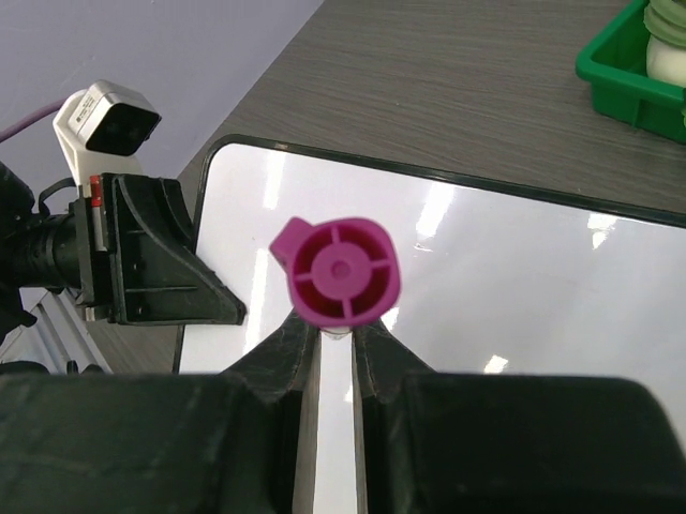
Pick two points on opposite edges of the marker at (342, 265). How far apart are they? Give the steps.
Actual size ≈ 1.8 cm
Edges: (289, 287), (393, 245)
Apparent size = sqrt((393 - 289)^2 + (287 - 245)^2) = 112 px
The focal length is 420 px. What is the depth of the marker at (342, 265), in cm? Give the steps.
Distance = focal length * actual size / apparent size = 420 * 1.8 / 112 = 6.8 cm
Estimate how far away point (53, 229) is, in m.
0.286
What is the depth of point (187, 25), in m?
0.636
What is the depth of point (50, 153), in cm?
59.0
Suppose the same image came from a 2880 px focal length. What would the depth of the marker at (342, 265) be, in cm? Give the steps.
Distance = focal length * actual size / apparent size = 2880 * 1.8 / 112 = 46.3 cm
